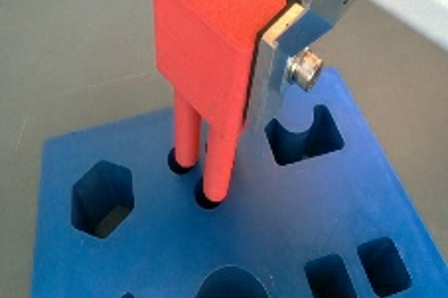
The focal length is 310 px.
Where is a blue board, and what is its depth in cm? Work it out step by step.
Location: (316, 231)
Endpoints: (38, 224), (423, 224)
Apparent span = 423 - 38 = 385 px
Actual span: about 23.4 cm
Distance = focal length * actual span / apparent span = 310 * 23.4 / 385 = 18.8 cm
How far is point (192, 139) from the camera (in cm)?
18.7
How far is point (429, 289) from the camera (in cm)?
16.6
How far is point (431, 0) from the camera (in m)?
0.060
